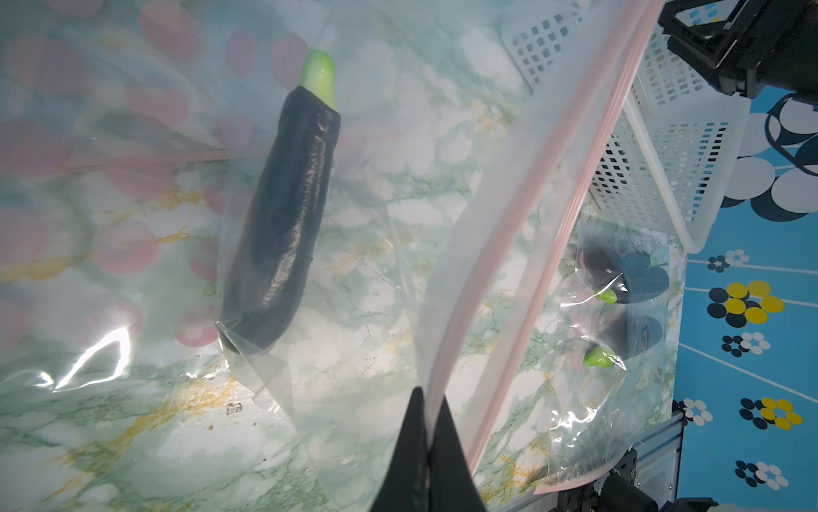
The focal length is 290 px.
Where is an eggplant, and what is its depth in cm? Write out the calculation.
Position in the image: (265, 281)
Edges: (254, 193), (322, 215)
Apparent span = √((322 - 254)² + (215 - 193)²) = 71 px
True span ≈ 3.9 cm
Distance from the camera = focal length · true span / apparent span = 290 · 3.9 / 71 = 15.9 cm
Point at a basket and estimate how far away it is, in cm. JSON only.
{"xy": [660, 180], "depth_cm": 26.9}
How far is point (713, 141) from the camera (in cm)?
38.6
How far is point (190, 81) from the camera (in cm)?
17.7
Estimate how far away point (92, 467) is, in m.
0.165
